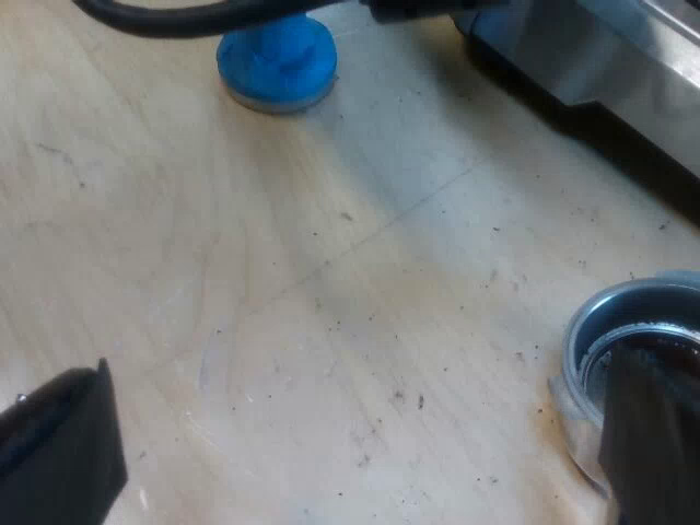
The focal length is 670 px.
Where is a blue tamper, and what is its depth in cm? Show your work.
Location: (276, 59)
Edge pixels: (225, 83), (336, 52)
Apparent size = √((336 − 225)² + (83 − 52)²) = 115 px
Actual size ≈ 4.8 cm
Depth = focal length × actual size / apparent size = 670 × 4.8 / 115 = 28.0 cm
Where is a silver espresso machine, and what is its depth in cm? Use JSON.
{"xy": [611, 54], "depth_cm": 24.1}
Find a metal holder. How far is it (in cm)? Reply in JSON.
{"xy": [611, 316], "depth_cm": 20.8}
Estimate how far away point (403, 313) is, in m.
0.232
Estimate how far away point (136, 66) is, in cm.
29.4
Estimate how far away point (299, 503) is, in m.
0.197
